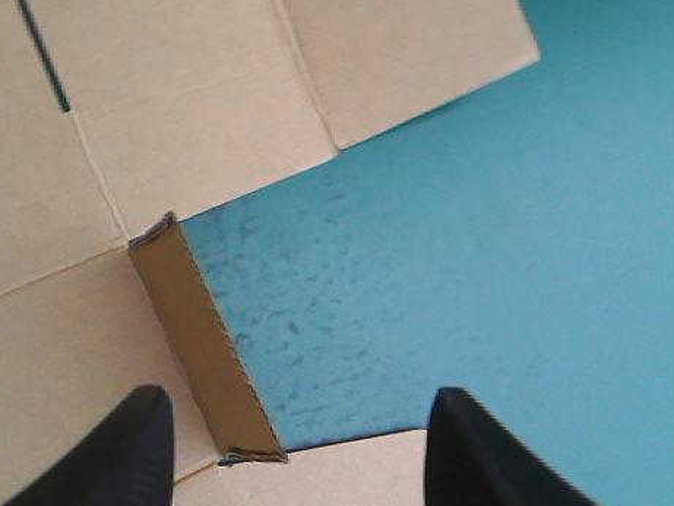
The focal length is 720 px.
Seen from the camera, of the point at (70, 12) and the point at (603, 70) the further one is the point at (603, 70).
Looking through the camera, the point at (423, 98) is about 35.5 cm away.
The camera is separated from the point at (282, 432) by 31.7 cm.
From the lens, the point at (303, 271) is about 32.8 cm away.
